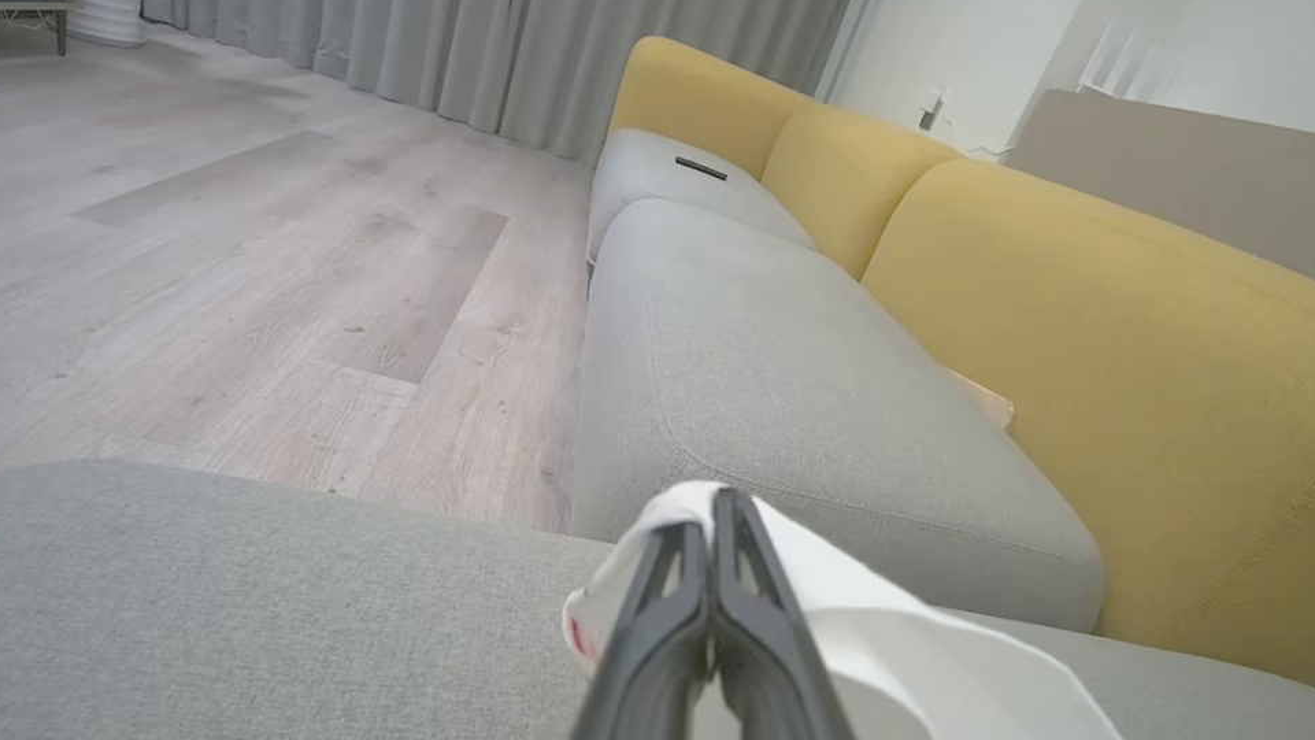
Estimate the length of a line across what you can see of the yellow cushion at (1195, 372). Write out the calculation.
Actual size ≈ 45.3 cm
Endpoints: (1108, 590), (1243, 253)
Size in the image = √((1243 - 1108)² + (590 - 253)²) = 363 px
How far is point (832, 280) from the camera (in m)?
1.34
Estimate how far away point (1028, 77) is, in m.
1.69
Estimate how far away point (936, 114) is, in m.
2.10
